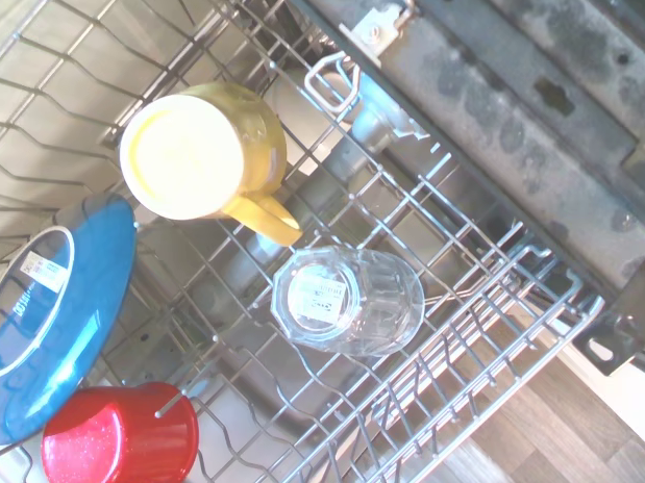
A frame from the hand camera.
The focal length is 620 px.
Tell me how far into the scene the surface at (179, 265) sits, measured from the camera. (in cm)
~54.7cm
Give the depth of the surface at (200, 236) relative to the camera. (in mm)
~545mm
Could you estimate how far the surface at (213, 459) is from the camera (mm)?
~541mm
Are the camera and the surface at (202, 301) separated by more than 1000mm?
no
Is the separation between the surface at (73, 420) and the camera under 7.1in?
no
